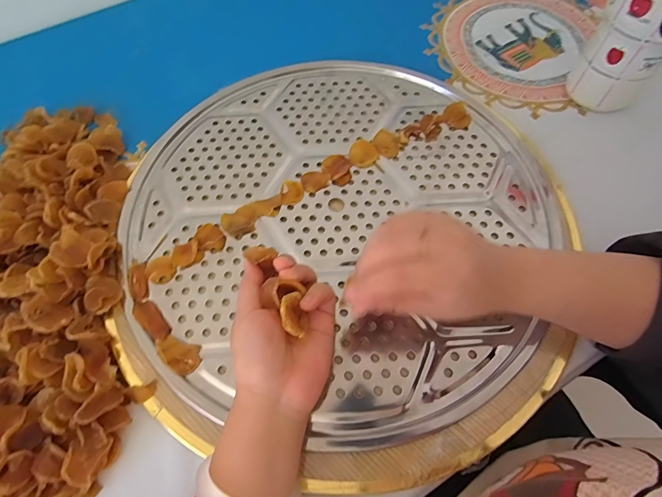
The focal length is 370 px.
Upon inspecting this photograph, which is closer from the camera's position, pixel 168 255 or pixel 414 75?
pixel 168 255

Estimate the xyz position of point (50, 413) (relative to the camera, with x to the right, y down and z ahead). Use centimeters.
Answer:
(-22.8, 13.4, 30.0)

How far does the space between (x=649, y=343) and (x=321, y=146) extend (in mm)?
364

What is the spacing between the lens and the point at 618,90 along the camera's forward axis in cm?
43.6

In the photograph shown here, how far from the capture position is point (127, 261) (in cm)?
37.9

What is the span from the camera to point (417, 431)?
30.8 cm

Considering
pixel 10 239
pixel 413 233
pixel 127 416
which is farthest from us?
pixel 10 239

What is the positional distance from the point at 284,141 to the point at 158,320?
9.59 inches

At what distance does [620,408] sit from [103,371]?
577mm

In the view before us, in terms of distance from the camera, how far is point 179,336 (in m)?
0.344

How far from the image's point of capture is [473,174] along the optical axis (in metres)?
0.418

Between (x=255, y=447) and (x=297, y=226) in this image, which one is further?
(x=297, y=226)

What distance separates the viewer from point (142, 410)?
1.050ft

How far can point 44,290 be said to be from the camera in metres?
0.332

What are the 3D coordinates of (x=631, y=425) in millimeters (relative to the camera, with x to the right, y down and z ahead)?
(360, 211, 442)

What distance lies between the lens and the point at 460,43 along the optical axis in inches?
20.95

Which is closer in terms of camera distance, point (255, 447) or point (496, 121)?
point (255, 447)

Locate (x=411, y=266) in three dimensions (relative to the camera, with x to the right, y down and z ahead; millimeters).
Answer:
(51, 11, 234)

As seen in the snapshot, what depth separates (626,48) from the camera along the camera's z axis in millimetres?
396

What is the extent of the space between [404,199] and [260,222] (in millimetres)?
158

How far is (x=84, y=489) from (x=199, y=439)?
0.089m

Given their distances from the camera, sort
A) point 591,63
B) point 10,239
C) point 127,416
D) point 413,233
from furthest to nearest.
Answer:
point 591,63 > point 10,239 > point 127,416 > point 413,233

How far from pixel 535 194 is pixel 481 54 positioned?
250 millimetres
